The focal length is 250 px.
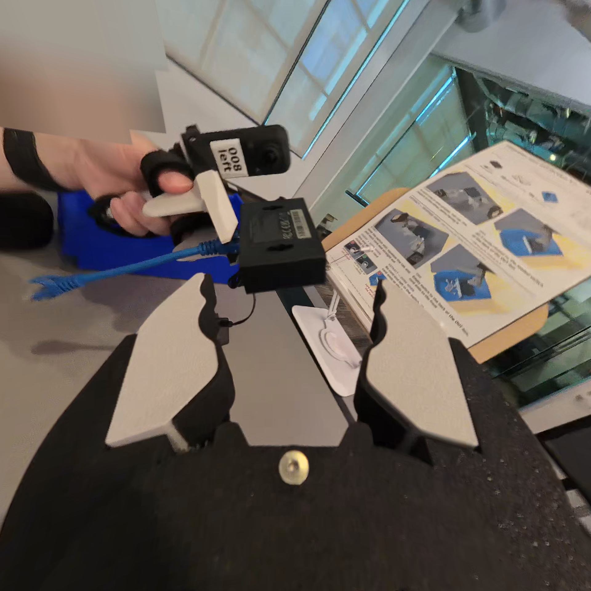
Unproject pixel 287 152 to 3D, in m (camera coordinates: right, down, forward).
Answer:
(-0.008, -0.150, 0.261)

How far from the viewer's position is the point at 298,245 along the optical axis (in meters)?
0.16

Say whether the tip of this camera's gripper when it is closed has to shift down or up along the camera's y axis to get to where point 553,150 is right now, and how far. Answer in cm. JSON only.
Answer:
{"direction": "up", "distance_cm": 184.4}

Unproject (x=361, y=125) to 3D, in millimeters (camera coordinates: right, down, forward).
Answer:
(812, -2081, 3034)

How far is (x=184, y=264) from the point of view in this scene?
1.292 ft

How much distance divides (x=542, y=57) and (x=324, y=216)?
2488 mm

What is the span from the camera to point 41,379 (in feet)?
0.74

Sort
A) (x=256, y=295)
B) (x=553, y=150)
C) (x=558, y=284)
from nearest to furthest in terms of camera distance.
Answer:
(x=558, y=284) < (x=256, y=295) < (x=553, y=150)

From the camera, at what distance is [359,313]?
42.9 cm

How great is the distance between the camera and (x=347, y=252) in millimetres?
496

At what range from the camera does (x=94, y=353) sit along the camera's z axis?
266 millimetres

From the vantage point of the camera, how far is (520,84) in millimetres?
2196

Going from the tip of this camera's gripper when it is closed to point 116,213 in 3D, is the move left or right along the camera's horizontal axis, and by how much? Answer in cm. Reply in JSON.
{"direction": "left", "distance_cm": 15.0}

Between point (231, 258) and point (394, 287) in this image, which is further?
point (231, 258)

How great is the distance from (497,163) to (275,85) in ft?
9.70

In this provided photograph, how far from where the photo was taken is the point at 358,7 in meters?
2.44

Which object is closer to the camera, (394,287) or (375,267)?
(394,287)

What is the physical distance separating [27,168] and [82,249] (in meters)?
0.10

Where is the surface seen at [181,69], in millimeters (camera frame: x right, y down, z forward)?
(-979, -1949, 2135)

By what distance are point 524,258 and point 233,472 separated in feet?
1.63

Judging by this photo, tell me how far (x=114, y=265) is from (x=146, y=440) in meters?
0.36

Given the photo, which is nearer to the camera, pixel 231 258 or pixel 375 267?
pixel 231 258

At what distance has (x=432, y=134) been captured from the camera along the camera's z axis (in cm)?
416.7

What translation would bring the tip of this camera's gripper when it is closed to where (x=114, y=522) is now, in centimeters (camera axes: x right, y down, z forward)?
(-3.0, 4.8, -10.1)

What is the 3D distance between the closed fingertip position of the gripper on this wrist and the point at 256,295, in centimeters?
39.0

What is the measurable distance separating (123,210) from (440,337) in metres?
0.25

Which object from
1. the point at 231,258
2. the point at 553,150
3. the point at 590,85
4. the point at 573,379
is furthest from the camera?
the point at 573,379
